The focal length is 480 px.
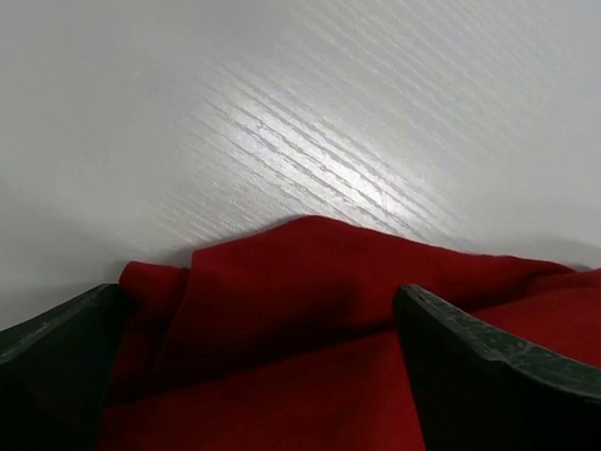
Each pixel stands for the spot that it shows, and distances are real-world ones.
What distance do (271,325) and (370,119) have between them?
83 millimetres

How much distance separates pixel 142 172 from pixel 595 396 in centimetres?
12.9

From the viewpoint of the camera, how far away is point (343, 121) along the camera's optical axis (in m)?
0.173

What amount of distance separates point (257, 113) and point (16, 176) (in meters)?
0.076

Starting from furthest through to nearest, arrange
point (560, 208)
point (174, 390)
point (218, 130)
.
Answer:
point (560, 208) → point (218, 130) → point (174, 390)

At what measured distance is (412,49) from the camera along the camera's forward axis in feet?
0.596

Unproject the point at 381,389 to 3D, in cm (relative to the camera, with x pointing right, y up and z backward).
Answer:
(2.5, -5.0, -14.6)

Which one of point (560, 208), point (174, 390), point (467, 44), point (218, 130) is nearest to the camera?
point (174, 390)

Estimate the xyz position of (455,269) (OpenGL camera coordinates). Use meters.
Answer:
(0.057, -0.016, -0.180)

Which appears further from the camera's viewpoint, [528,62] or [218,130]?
[528,62]

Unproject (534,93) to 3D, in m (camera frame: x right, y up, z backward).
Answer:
(0.098, 0.055, -0.207)

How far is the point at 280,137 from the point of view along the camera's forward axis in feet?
0.540

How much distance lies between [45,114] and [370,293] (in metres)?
0.114

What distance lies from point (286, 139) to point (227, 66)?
3.1cm

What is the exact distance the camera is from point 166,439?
0.126 meters

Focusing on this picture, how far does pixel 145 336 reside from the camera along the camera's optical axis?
5.54 inches

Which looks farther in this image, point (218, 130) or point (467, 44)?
point (467, 44)

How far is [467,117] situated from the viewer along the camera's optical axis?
0.194 metres

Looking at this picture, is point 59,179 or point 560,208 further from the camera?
point 560,208

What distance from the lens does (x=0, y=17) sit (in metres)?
0.130

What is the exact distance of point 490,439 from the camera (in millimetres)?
85

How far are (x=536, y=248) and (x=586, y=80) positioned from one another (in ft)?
0.254

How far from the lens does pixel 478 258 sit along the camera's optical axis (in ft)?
0.623
